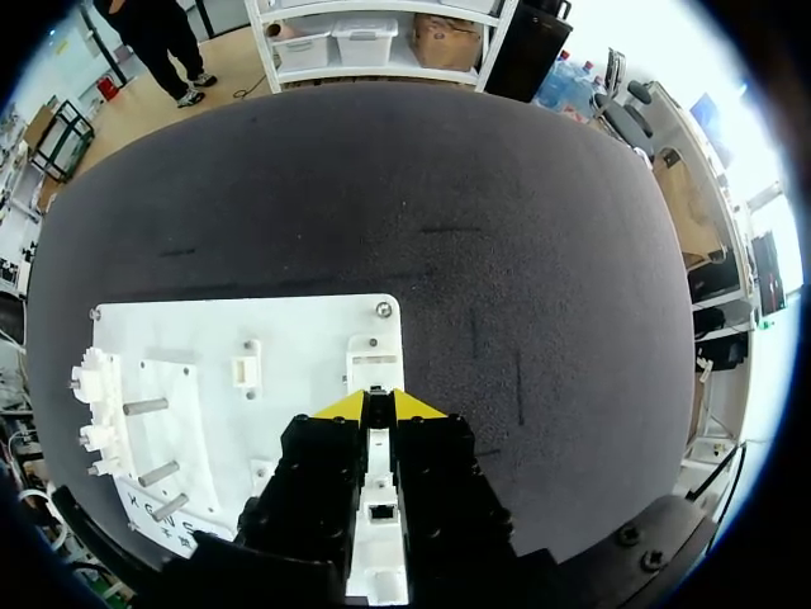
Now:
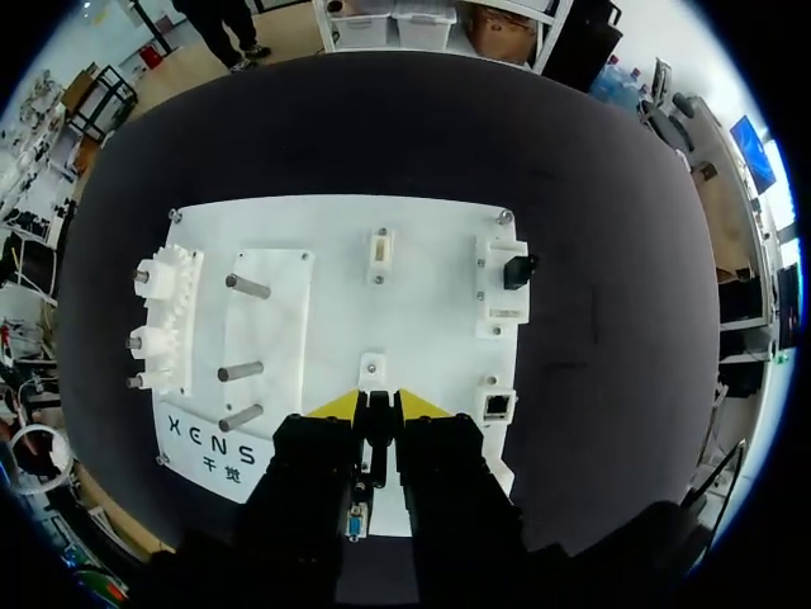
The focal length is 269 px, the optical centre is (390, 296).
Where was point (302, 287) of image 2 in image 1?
[191, 400]
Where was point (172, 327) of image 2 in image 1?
[109, 425]
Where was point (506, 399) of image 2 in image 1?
[391, 507]
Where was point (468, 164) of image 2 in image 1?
[347, 238]
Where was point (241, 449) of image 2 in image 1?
[184, 524]
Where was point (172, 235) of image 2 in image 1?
[96, 333]
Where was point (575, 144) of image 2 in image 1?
[499, 175]
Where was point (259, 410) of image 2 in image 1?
[185, 498]
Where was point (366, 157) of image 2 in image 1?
[238, 247]
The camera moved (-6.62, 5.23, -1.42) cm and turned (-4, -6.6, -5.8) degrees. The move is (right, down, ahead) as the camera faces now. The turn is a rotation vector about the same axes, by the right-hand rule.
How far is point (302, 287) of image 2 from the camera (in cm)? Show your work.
In image 1: (191, 400)
Lens distortion: too large to triangulate
Depth ≈ 16.6 cm
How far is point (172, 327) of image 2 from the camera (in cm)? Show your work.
In image 1: (109, 425)
Lens distortion: too large to triangulate
Depth ≈ 15.6 cm
